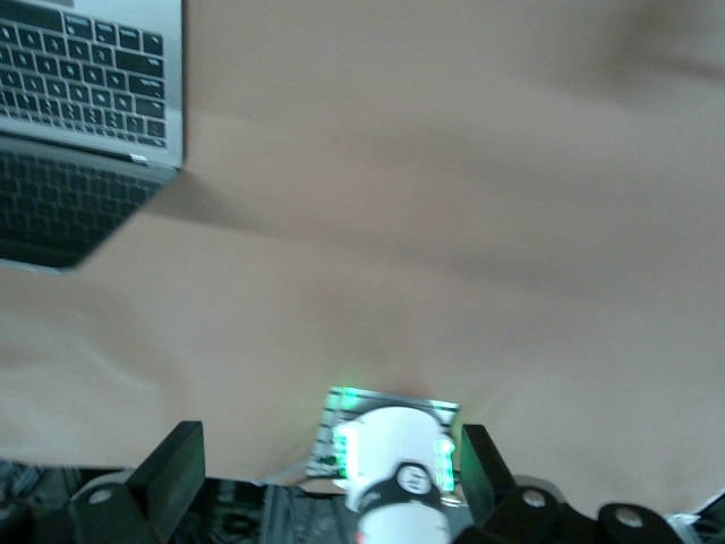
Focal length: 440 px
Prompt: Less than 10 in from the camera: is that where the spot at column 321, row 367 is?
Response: nope

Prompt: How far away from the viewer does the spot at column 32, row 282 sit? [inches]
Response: 20.5 in

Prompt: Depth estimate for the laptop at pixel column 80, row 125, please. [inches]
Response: 16.4 in

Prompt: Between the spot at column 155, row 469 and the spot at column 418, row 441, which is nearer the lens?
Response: the spot at column 155, row 469

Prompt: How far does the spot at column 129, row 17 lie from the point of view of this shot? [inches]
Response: 14.5 in

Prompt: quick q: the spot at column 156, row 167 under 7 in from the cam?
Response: nope

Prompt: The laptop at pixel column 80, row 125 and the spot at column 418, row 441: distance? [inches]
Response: 21.7 in

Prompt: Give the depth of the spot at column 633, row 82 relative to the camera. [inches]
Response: 16.3 in

